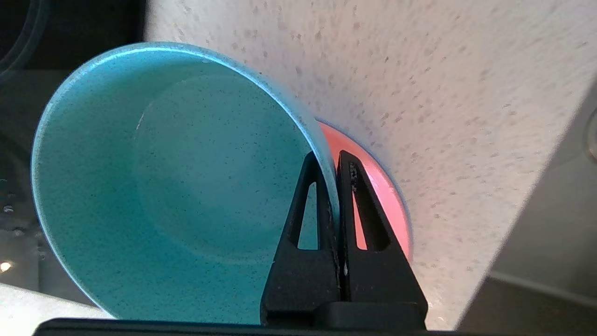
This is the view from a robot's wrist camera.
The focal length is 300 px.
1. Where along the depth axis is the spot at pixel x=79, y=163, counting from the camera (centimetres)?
That's 15.6 centimetres.
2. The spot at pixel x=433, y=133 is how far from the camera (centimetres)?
Around 21.8 centimetres.
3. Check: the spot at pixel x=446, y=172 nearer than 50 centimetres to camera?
yes
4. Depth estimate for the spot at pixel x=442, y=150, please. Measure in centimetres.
Looks like 22.2 centimetres.
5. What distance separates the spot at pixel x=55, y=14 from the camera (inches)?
It's about 8.0 inches away.
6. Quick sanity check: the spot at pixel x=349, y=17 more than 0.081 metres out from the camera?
yes
